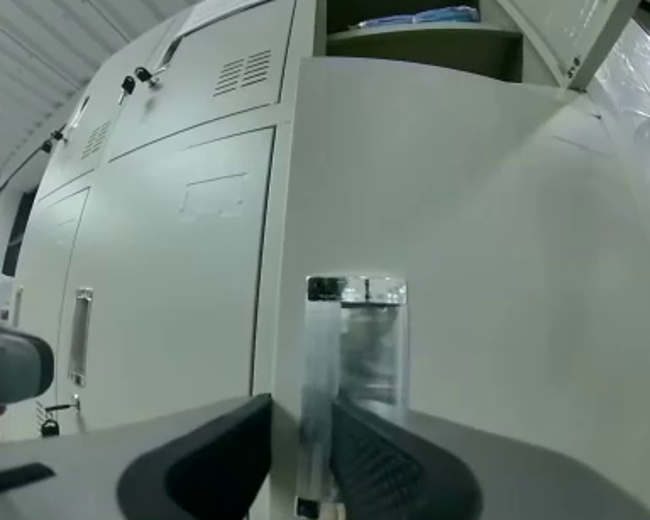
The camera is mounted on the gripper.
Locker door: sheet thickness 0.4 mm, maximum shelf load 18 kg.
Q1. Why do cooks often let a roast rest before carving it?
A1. Resting helps the meat hold on to its juices when it is cut.

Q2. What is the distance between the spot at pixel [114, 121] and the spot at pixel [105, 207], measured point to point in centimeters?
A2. The distance from the spot at pixel [114, 121] to the spot at pixel [105, 207] is 18.5 cm.

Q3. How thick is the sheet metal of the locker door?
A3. The sheet metal is 0.4 mm thick.

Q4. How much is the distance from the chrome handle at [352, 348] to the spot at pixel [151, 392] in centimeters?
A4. A straight line from the chrome handle at [352, 348] to the spot at pixel [151, 392] would be 17.7 cm long.

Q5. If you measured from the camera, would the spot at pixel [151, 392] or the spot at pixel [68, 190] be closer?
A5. From the camera's viewpoint, the closer of the spot at pixel [151, 392] and the spot at pixel [68, 190] is the spot at pixel [151, 392].

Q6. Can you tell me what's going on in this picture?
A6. A gripper with dark fingertips is reaching for the shiny handle of a pale metal locker door, with more lockers to the left and an open compartment above.

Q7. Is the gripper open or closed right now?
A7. The gripper is open, with a gap between its fingers.

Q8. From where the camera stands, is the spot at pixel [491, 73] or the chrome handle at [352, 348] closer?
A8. Of the spot at pixel [491, 73] and the chrome handle at [352, 348], the camera is closer to the chrome handle at [352, 348].

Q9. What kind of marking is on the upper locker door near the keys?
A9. It has rows of short, slanted vent slots.

